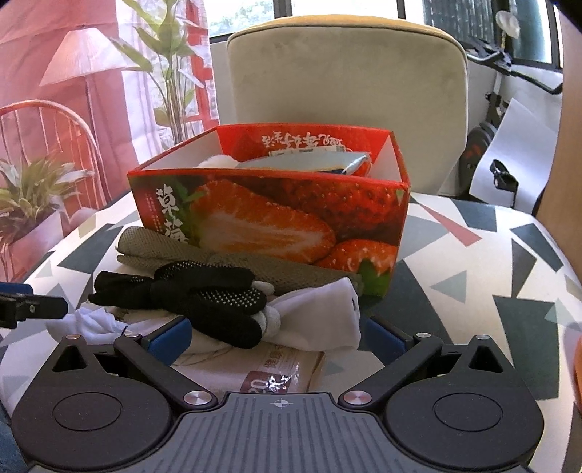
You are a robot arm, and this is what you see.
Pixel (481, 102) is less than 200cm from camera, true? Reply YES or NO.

YES

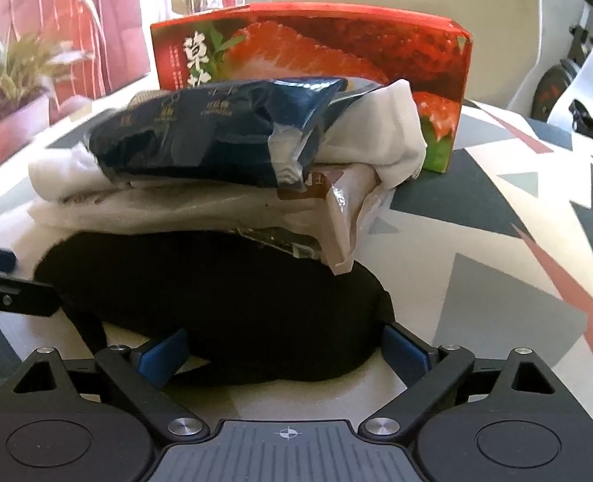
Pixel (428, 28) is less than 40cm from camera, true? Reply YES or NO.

YES

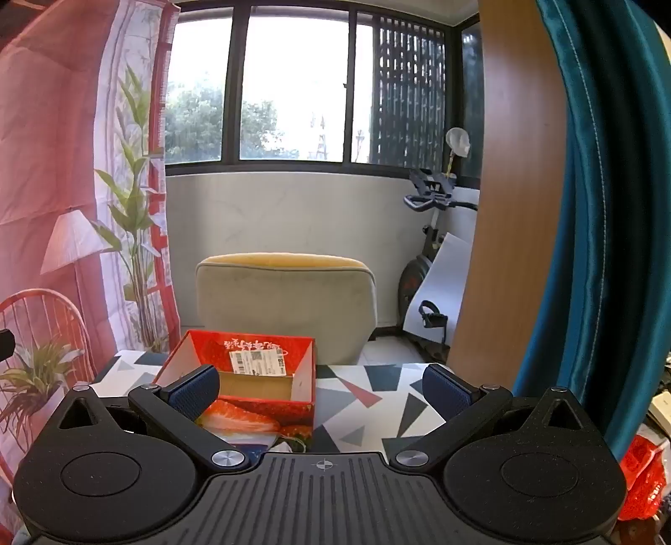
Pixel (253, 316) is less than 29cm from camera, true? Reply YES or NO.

NO

